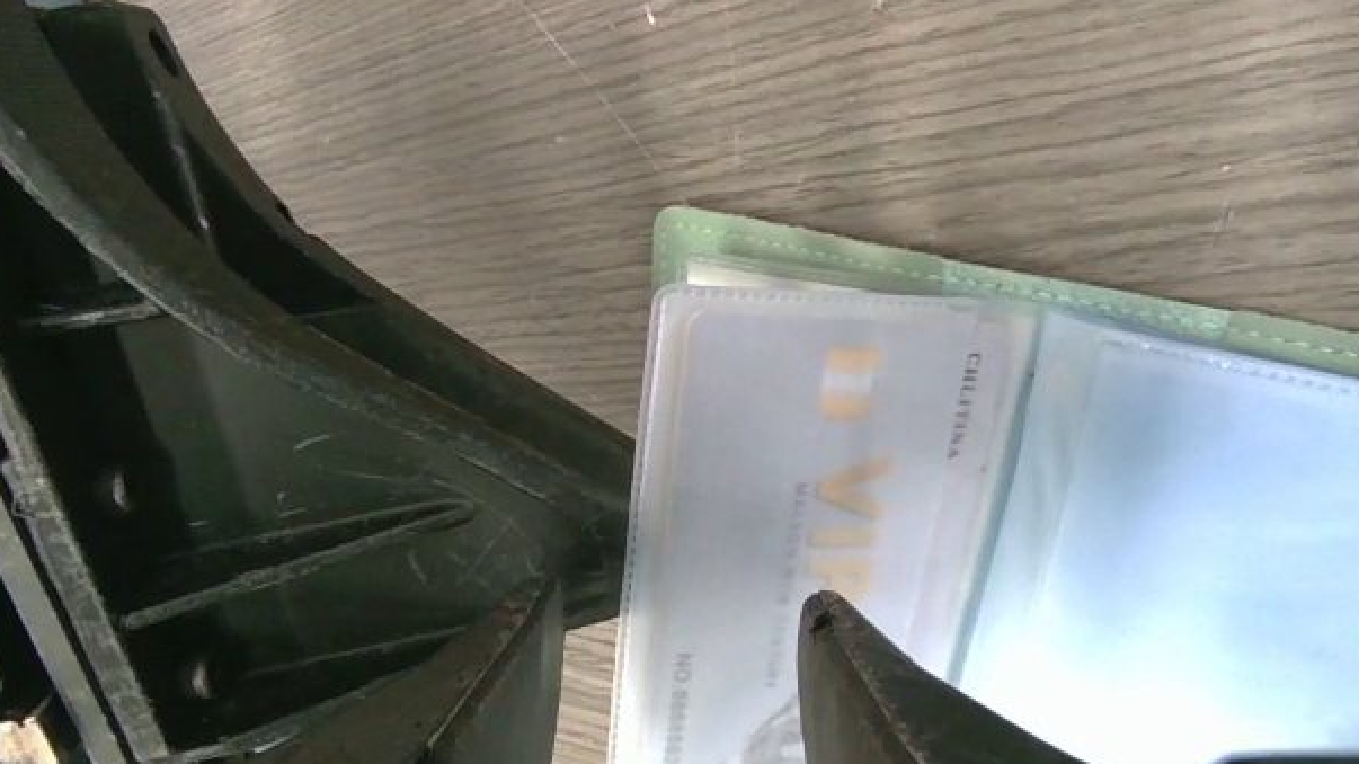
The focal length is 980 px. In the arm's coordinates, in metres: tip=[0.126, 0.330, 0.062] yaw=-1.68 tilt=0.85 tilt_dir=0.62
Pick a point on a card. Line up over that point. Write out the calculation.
Card: pixel (778, 508)
Spot straight below the gripper: (727, 587)
Error right in the picture ~ 0.008 m
Error up in the picture ~ 0.015 m
Picture right, in the arm's axes = (cos(yaw), sin(yaw)) = (cos(-1.68), sin(-1.68)) = (-0.109, -0.994)
Picture up, in the arm's axes = (-sin(yaw), cos(yaw)) = (0.994, -0.109)
Move = error right * picture right + error up * picture up = 0.008 * (-0.109, -0.994) + 0.015 * (0.994, -0.109) = (0.014, -0.010) m
Target = tip + move = (0.126, 0.330) + (0.014, -0.010) = (0.140, 0.320) m
Distance to move = sqrt(0.014**2 + (-0.010)**2) = 0.017 m
Already lined up (within 0.02 m)? 0.017 < 0.02, so yes
